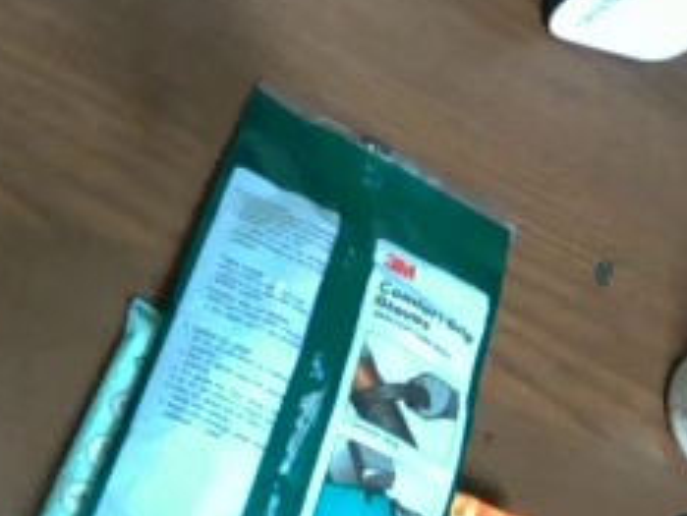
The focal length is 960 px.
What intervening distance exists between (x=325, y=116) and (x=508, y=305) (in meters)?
0.125

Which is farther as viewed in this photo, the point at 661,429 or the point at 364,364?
the point at 661,429

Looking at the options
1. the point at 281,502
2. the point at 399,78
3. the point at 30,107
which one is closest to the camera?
the point at 281,502

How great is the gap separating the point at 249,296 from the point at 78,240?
0.073 metres

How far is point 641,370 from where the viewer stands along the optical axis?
49.4 centimetres

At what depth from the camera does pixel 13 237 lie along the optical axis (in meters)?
0.369

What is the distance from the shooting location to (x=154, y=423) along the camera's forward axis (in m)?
0.344

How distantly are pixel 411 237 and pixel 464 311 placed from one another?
4.0 cm

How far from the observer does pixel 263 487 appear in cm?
35.1

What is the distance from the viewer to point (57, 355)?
36.7 centimetres

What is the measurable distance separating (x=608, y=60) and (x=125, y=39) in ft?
0.887

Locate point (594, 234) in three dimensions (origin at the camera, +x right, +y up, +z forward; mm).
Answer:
(126, 12, 501)

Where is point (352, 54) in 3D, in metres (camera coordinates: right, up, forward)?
(0.003, 0.098, 0.461)

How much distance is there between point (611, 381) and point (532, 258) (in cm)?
7.2

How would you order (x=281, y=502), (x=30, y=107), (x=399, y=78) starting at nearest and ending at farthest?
1. (x=281, y=502)
2. (x=30, y=107)
3. (x=399, y=78)

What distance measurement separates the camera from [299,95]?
0.443 m

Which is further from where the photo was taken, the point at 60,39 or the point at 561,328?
the point at 561,328

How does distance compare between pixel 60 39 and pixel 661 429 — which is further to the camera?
pixel 661 429

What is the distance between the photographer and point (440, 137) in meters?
0.473

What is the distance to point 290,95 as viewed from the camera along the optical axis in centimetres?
44.1

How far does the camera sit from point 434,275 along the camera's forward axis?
43.0 cm

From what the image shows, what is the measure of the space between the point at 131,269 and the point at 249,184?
6.2 centimetres

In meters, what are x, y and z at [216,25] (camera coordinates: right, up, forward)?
(-0.059, 0.107, 0.433)
